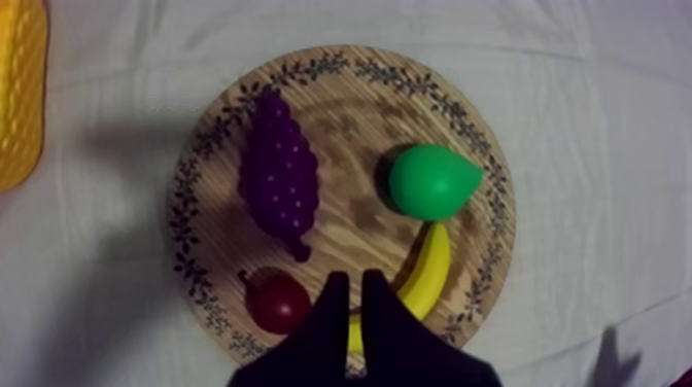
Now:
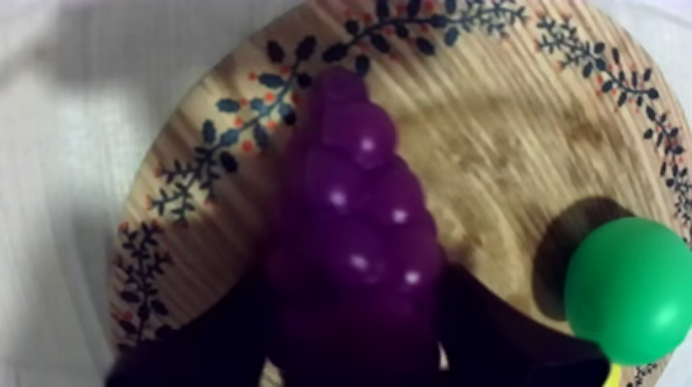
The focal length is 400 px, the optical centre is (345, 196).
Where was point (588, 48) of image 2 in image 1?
[385, 71]
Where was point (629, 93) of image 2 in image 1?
[416, 88]
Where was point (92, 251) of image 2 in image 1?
[159, 180]
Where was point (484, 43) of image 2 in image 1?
[329, 77]
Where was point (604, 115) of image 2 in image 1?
[401, 101]
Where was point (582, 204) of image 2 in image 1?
[398, 147]
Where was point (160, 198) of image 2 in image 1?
[198, 147]
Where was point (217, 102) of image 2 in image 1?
[222, 108]
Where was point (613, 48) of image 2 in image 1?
[401, 68]
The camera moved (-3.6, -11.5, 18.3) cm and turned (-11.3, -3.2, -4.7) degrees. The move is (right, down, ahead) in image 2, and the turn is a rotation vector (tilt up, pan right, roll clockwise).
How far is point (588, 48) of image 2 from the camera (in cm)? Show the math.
Match in image 1: (385, 71)
Lens distortion: too large to triangulate
Depth by eye ≈ 14.0 cm
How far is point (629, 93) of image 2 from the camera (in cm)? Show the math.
Match in image 1: (416, 88)
Lens distortion: too large to triangulate
Depth by eye ≈ 14.7 cm
